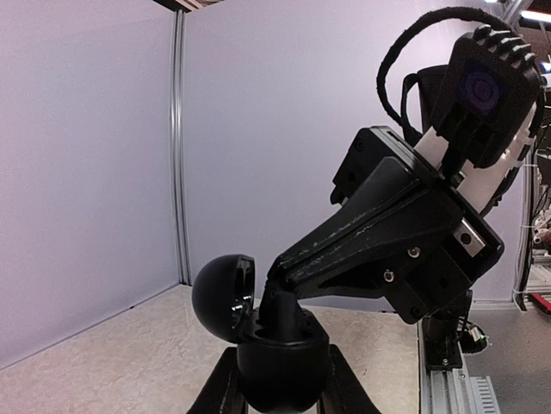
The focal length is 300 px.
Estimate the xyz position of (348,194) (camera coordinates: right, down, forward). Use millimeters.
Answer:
(41, -7, 170)

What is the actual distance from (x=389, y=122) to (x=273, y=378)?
2.463 feet

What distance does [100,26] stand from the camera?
0.617 metres

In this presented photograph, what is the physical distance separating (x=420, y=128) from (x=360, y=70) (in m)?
0.216

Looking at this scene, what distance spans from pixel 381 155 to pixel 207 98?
2.817 feet

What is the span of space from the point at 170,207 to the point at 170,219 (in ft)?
0.129

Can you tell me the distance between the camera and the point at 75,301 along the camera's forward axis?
0.604 metres

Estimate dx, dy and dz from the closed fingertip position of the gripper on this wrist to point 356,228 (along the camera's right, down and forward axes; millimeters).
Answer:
(31, -42, 23)

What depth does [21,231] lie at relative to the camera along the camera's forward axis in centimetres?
48.2

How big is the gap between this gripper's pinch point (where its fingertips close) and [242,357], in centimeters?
3.5

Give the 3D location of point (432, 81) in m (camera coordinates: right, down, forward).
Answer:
(0.112, -0.090, 0.185)

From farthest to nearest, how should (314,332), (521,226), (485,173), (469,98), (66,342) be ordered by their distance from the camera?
(521,226) > (66,342) > (485,173) > (469,98) > (314,332)

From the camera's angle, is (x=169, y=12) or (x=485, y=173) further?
(x=169, y=12)

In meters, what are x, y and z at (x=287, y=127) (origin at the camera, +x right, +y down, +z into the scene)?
(0.029, -0.220, 0.815)

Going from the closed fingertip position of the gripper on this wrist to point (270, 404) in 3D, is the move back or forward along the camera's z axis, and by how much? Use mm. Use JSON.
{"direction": "back", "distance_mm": 34}

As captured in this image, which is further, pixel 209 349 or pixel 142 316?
pixel 142 316

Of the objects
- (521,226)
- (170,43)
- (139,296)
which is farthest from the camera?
(170,43)

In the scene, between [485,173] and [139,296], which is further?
[139,296]

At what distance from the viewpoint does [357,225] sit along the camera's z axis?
118 millimetres

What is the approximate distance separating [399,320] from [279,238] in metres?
0.399

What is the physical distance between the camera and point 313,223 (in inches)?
32.18

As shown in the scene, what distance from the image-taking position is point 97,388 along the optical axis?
1.290ft

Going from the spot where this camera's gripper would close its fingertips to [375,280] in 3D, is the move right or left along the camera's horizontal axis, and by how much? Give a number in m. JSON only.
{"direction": "right", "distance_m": 0.050}

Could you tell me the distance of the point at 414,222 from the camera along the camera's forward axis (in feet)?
0.395

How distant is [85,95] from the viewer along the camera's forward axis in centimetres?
61.9

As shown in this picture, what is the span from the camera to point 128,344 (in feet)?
1.802

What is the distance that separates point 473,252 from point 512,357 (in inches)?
20.39
